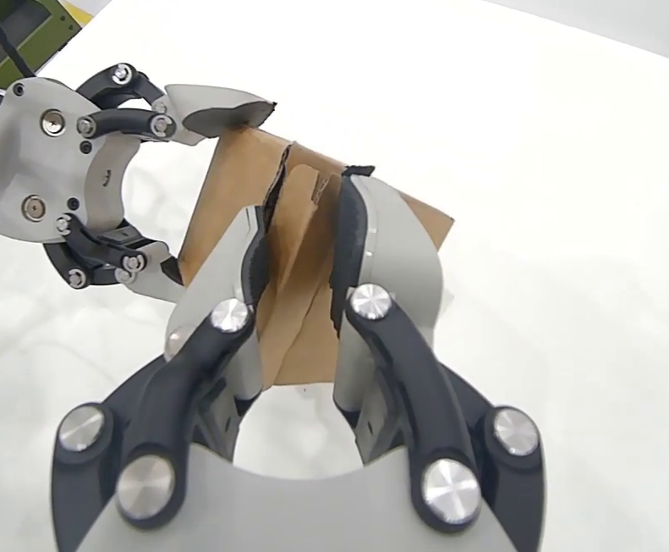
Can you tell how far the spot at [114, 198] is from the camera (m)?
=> 0.193 metres
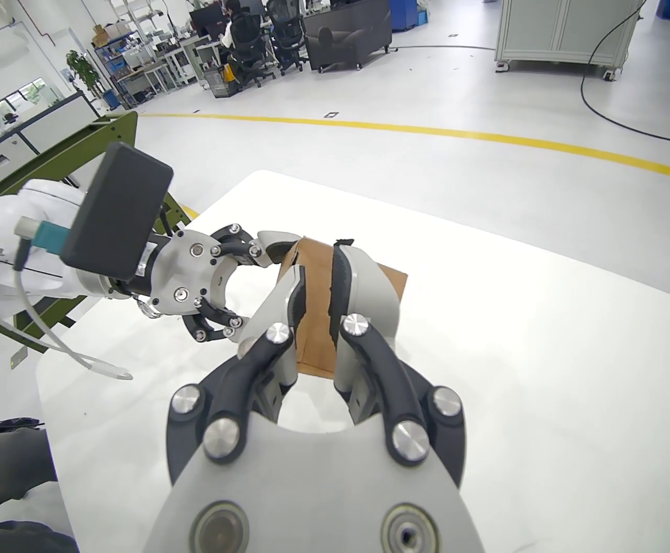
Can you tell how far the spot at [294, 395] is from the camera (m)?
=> 0.280 metres
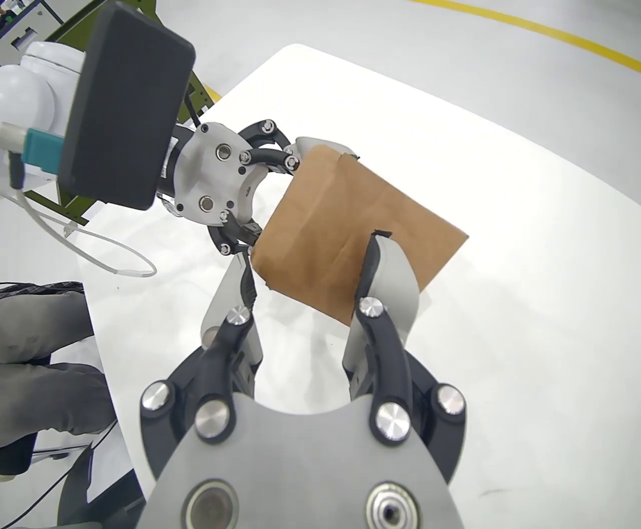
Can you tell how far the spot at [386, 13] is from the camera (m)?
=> 1.502 metres
